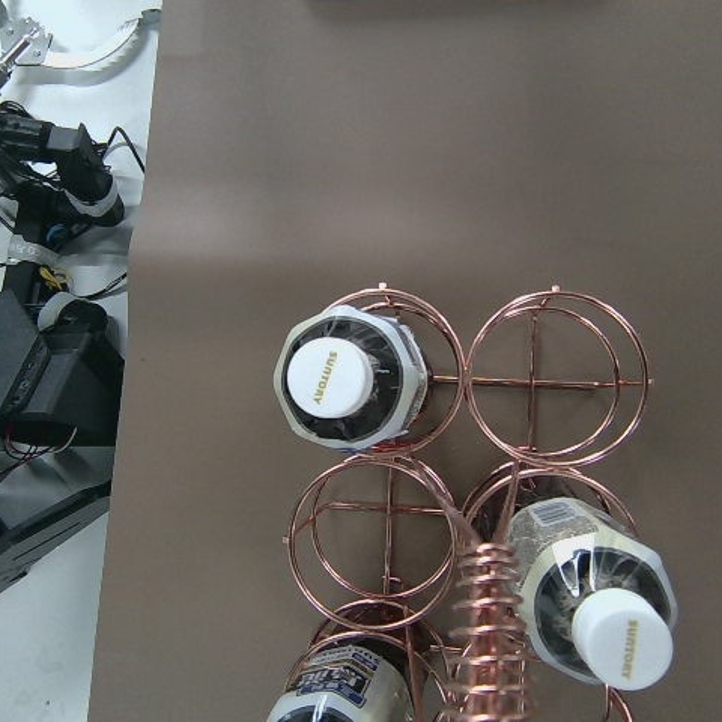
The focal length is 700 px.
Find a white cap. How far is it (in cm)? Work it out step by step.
Pixel: (623, 640)
Edge pixels: (588, 667), (655, 611)
Size in pixels = √((655 − 588)² + (667 − 611)²) = 87 px
Real size ≈ 2.9 cm
Depth = focal length × real size / size in pixels = 700 × 2.9 / 87 = 23.3 cm
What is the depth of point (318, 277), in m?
0.480
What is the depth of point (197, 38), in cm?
50.2
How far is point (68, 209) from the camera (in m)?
0.583
